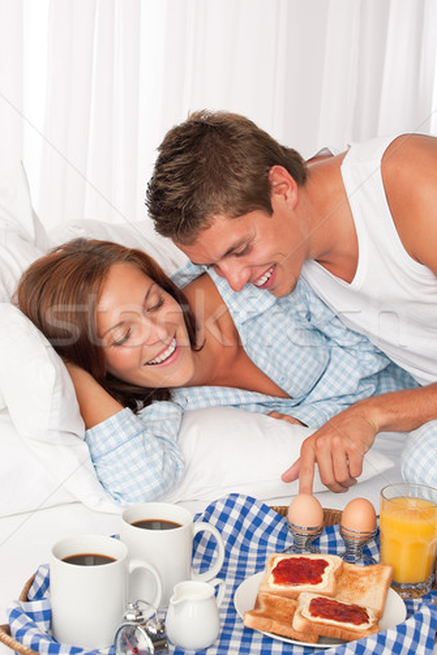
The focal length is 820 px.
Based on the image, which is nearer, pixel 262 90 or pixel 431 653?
pixel 431 653

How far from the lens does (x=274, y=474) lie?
152 centimetres

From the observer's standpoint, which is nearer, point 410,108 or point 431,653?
point 431,653

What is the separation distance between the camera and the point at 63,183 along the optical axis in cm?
252

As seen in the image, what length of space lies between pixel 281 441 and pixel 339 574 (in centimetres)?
51

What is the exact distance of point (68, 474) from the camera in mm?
1411

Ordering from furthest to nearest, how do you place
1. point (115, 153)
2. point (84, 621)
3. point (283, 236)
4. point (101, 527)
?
point (115, 153) > point (283, 236) > point (101, 527) > point (84, 621)

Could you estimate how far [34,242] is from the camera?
1819 mm

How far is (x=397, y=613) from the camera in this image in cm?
103

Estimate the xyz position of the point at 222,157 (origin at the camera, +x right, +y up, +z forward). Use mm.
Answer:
(8, 331, 1581)

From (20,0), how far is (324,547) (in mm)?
1838

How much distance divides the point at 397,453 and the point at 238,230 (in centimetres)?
59

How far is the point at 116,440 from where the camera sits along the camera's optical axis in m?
1.49

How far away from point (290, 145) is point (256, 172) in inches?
63.5

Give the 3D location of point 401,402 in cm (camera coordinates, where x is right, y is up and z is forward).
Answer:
(34, -14, 150)

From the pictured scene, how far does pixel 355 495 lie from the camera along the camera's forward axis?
1483 millimetres

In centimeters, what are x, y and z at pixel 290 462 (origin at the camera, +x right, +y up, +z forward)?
(14, -25, 154)

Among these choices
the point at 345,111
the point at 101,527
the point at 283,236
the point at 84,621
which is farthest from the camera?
the point at 345,111

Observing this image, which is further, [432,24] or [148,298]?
[432,24]

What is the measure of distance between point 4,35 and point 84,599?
74.5 inches

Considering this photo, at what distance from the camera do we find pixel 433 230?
1.54m

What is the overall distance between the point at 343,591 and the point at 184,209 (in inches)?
31.0

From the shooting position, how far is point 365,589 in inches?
41.1
